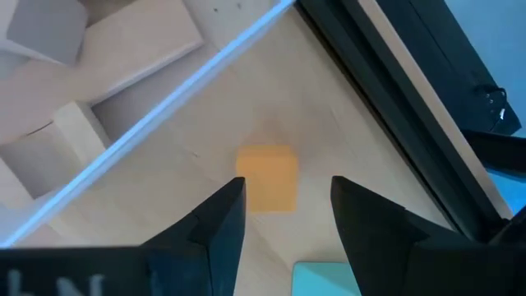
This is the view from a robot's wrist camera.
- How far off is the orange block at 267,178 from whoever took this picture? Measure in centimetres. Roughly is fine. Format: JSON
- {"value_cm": 14}
